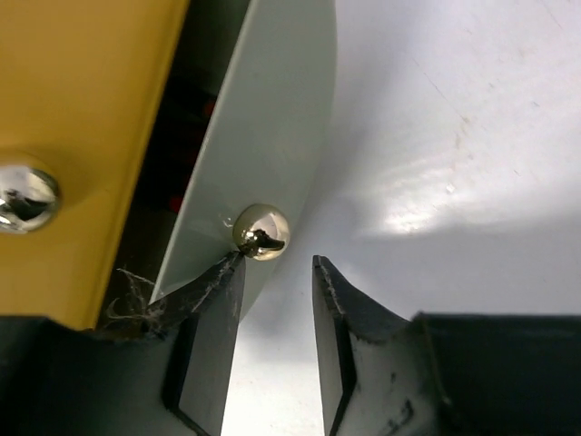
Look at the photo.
What distance separates the drawer at pixel <263, 127> from the camera? Report lengths in millimetres. Number only.
118
Now find how far the drawer at pixel <263, 127> is from the silver knob at pixel <261, 231>. Report lengths in millimetres. Number only.
37
Please compare the silver knob at pixel <261, 231> and the surface at <30, 100> and say which is nearer to the camera.
surface at <30, 100>
Camera-to-surface at <150, 46> range? Report lengths in millimetres. Number only.
109
